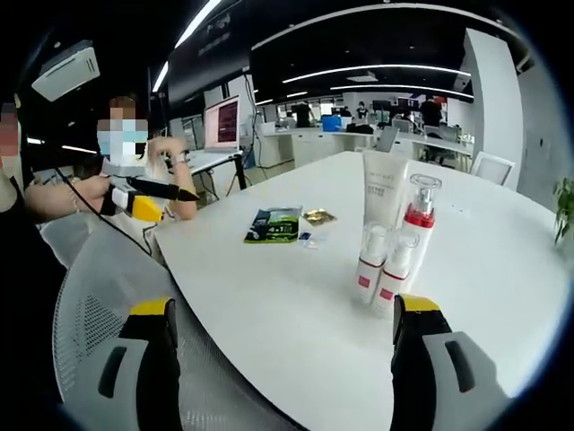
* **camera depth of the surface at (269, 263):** 33 centimeters
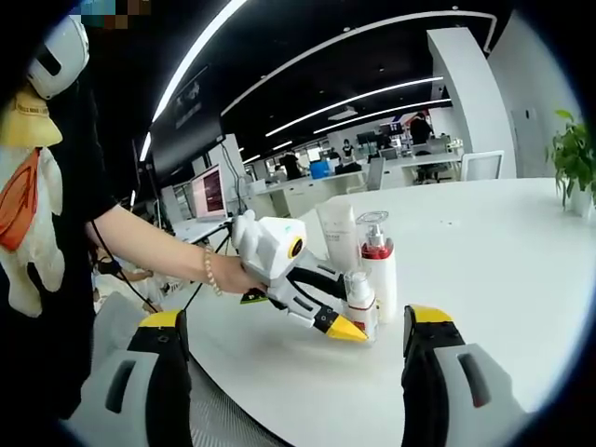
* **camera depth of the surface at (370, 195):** 106 centimeters
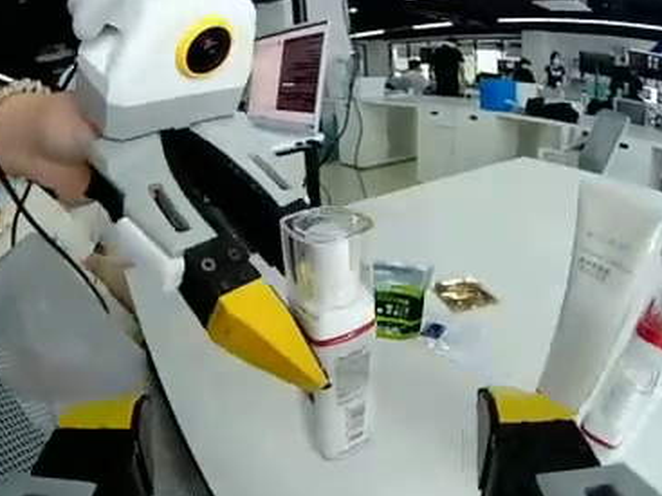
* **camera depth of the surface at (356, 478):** 23 centimeters
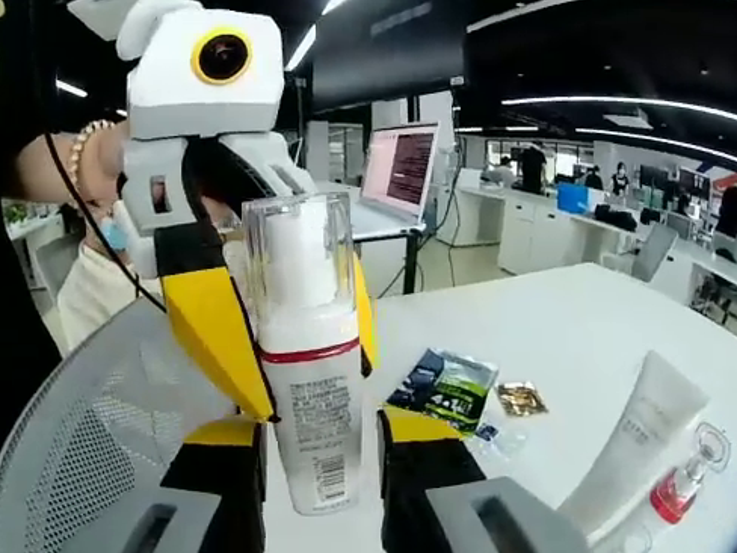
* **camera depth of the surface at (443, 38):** 48 centimeters
